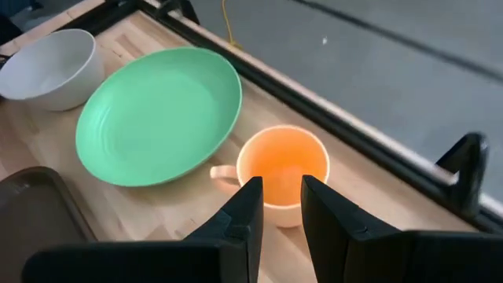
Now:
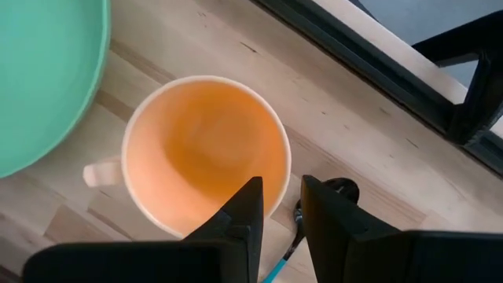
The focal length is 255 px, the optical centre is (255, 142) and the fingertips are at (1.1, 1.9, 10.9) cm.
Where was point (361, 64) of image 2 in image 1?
[383, 158]
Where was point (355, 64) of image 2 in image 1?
[378, 158]
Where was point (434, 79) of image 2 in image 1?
[438, 173]
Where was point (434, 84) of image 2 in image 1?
[436, 174]
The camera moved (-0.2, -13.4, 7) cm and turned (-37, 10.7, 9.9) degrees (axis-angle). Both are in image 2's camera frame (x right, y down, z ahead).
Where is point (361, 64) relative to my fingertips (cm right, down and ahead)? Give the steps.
Match in image 1: (383, 158)
Lens distortion: small
Without the rotation = (383, 158) rotated by (37, -10.7, -9.9) degrees = (332, -43)
Parallax in y = -43 - 64 = -107 px
Pixels from centre = -43 - 142 = -185 px
Depth = (focal length * move down - pixels from centre * move ahead) / parallax = (255 * (-13.4) - (-185) * 7) / (-107) = (-3417 - (-1295)) / (-107) = -2122 / (-107) = 19.8 cm
Right of the camera = (x - centre x) * depth / focal length = (361 - 255) * 19.8 / 255 = 8.2 cm
Down from the camera = (y - centre y) * depth / focal length = (64 - 142) * 19.8 / 255 = -6.1 cm
Offset = (right, down, depth) - fingertips = (8.2, -6.1, 19.8) - (1.1, 1.9, 10.9) = (7.1, -8.0, 8.9) cm
Between the fingers? no
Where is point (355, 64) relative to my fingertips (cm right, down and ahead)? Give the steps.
Match in image 1: (378, 158)
Lens distortion: small
Without the rotation = (378, 158) rotated by (37, -10.7, -9.9) degrees = (327, -42)
Parallax in y = -42 - 64 = -106 px
Pixels from centre = -42 - 142 = -184 px
Depth = (focal length * move down - pixels from centre * move ahead) / parallax = (255 * (-13.4) - (-184) * 7) / (-106) = (-3417 - (-1288)) / (-106) = -2129 / (-106) = 20.1 cm
Right of the camera = (x - centre x) * depth / focal length = (355 - 255) * 20.1 / 255 = 7.9 cm
Down from the camera = (y - centre y) * depth / focal length = (64 - 142) * 20.1 / 255 = -6.1 cm
Offset = (right, down, depth) - fingertips = (7.9, -6.1, 20.1) - (1.1, 1.9, 10.9) = (6.8, -8.0, 9.2) cm
Between the fingers? no
